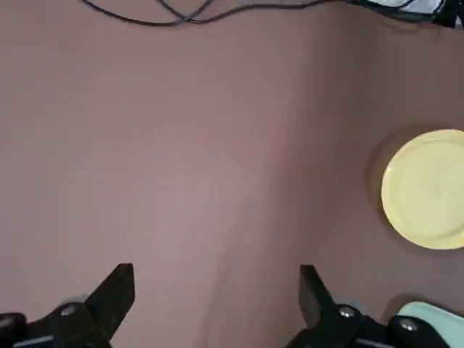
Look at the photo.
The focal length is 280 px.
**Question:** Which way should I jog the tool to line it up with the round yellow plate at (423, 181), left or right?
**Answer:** Right

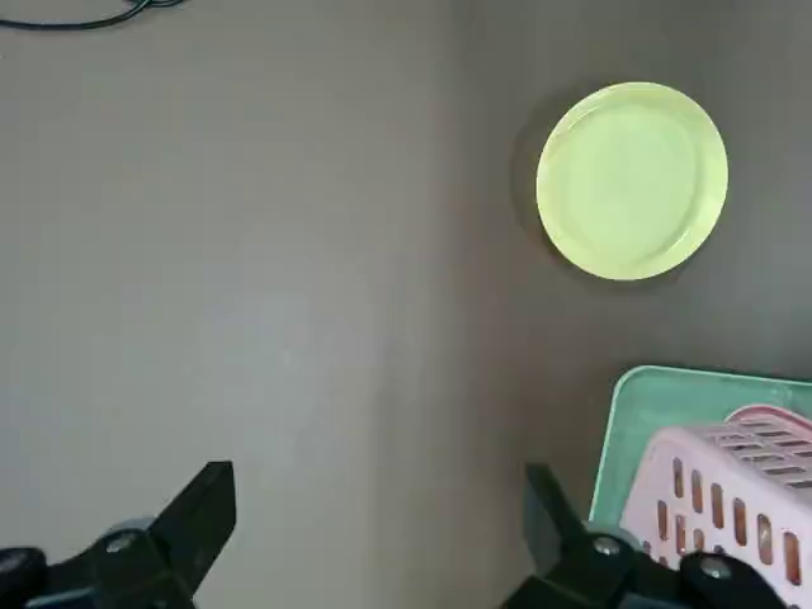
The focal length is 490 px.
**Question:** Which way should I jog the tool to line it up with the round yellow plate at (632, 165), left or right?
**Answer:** Right

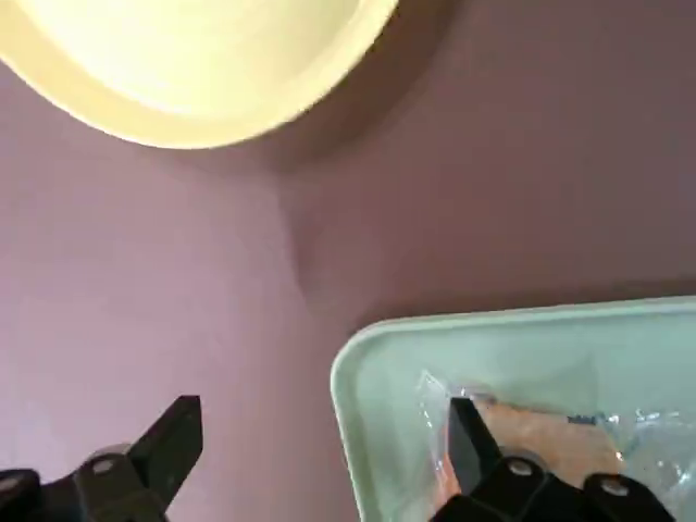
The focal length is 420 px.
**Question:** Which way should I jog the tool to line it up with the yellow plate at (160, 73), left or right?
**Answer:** Left

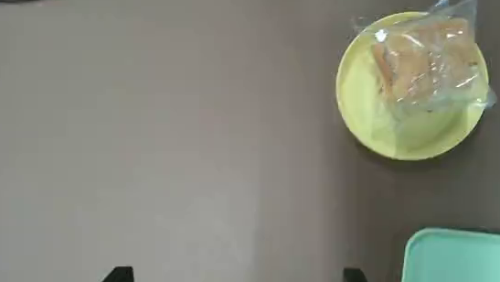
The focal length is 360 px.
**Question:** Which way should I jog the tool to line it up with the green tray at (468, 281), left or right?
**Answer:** Right

